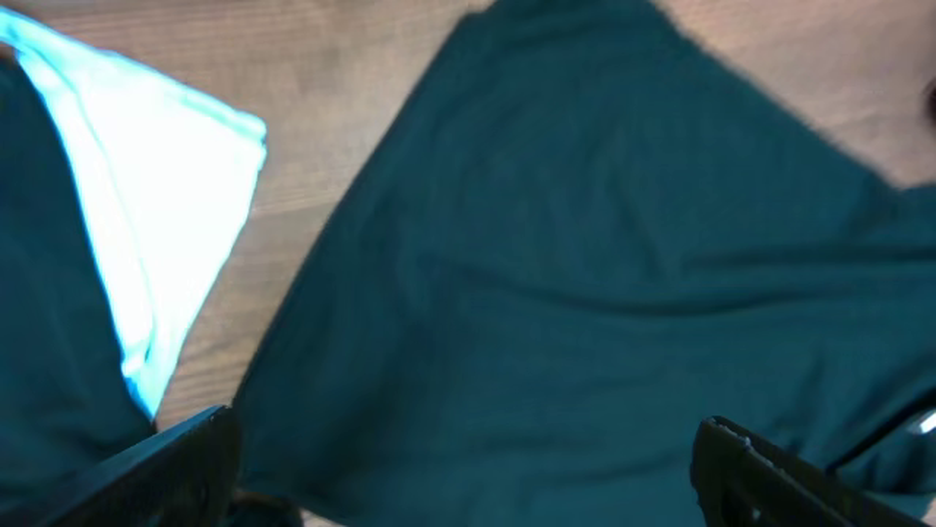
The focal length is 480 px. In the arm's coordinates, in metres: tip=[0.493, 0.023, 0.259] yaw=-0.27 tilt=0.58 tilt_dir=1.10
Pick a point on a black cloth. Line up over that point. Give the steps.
Black cloth: at (612, 264)
Going straight down, the gripper lands at: (424, 347)
Error right in the picture ≈ 0.148 m
Error up in the picture ≈ 0.065 m
Picture right, in the arm's axes = (cos(yaw), sin(yaw)) = (cos(-0.27), sin(-0.27)) = (0.964, -0.267)
Picture up, in the arm's axes = (-sin(yaw), cos(yaw)) = (0.267, 0.964)
Move = error right · picture right + error up · picture up = 0.148 · (0.964, -0.267) + 0.065 · (0.267, 0.964) = (0.160, 0.023) m
Target = tip + move = (0.493, 0.023) + (0.160, 0.023) = (0.653, 0.046) m
Distance to move = √(0.160² + 0.023²) = 0.162 m
Lined up to begin with (within 0.02 m)? 0.162 ≥ 0.02, so no
